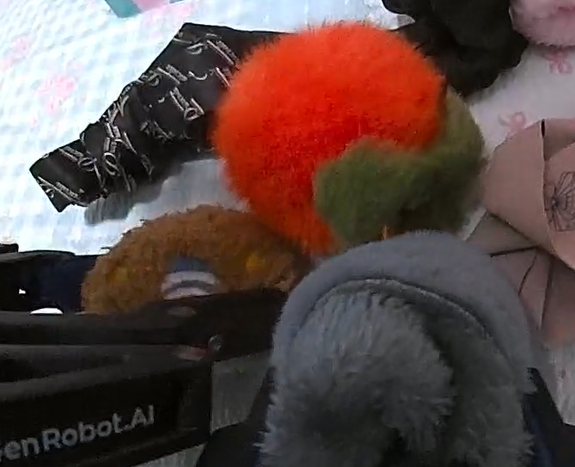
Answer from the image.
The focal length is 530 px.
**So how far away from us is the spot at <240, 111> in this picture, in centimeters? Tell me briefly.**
The camera is separated from the spot at <240, 111> by 14 centimeters.

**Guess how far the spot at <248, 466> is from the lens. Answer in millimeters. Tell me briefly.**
The estimated depth of the spot at <248, 466> from the camera is 88 millimeters.

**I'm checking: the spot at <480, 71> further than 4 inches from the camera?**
Yes.

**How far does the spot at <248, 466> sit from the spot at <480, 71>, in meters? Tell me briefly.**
The distance from the spot at <480, 71> to the spot at <248, 466> is 0.14 meters.

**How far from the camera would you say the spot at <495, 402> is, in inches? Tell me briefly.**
From the viewpoint of this photo, the spot at <495, 402> is 4 inches away.

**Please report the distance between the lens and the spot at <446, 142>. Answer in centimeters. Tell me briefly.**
Relative to the camera, the spot at <446, 142> sits at a depth of 13 centimeters.

